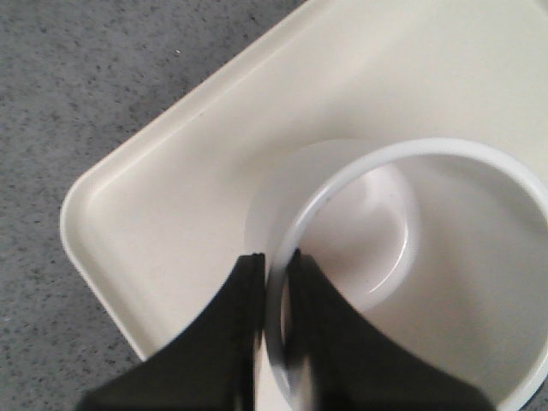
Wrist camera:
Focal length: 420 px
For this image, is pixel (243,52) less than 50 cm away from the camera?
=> Yes
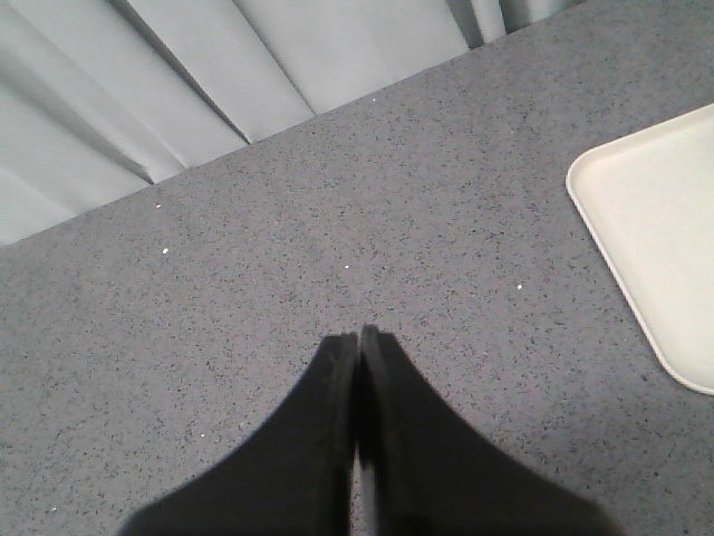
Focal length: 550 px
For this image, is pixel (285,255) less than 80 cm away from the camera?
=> Yes
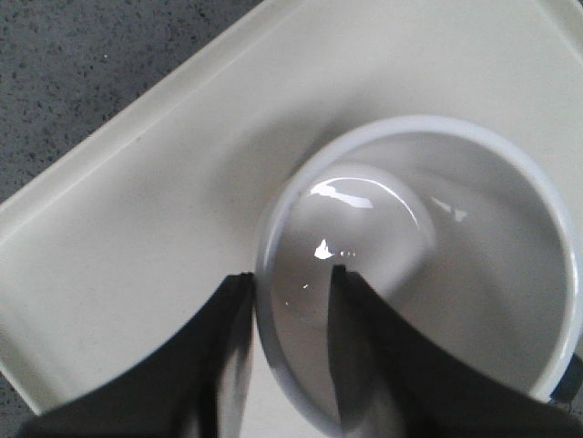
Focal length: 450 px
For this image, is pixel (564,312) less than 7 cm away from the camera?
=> No
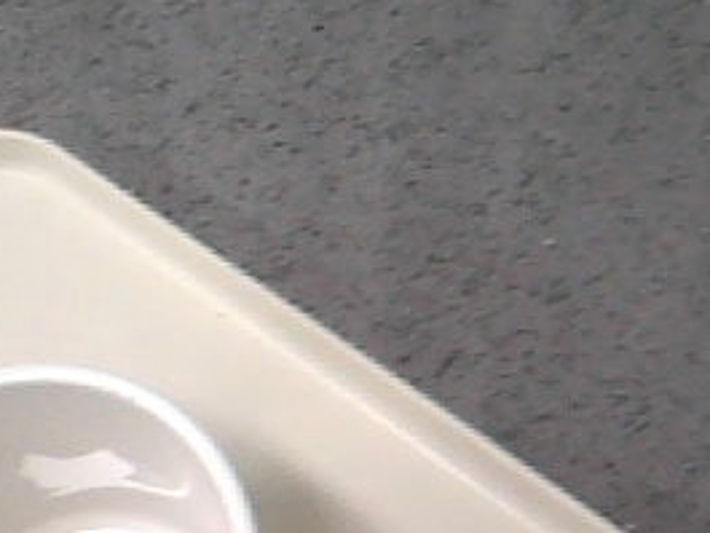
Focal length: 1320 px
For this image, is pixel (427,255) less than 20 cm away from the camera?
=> No
